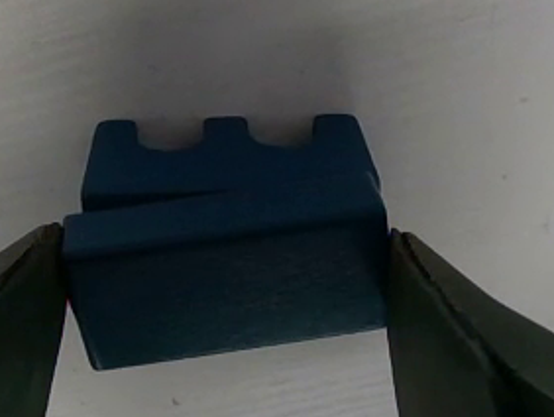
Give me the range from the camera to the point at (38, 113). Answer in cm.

16.8

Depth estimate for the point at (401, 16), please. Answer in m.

0.163

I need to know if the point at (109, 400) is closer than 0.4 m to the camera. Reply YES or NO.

YES.

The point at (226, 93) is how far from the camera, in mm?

170

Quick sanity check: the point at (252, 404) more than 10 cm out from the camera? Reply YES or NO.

YES.

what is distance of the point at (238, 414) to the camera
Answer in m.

0.229

